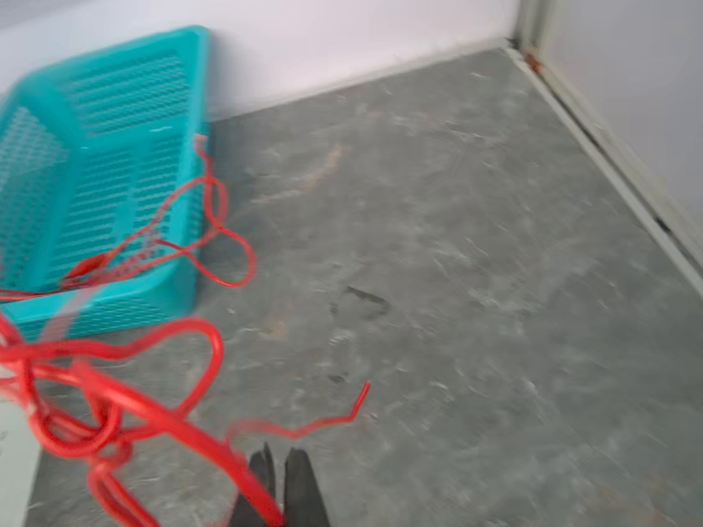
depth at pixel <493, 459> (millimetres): 301
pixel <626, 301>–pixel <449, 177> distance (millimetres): 169
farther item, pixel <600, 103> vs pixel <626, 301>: pixel <600, 103>
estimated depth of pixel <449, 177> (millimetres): 434
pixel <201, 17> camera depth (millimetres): 467
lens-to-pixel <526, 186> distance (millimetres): 419
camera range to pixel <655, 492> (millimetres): 288
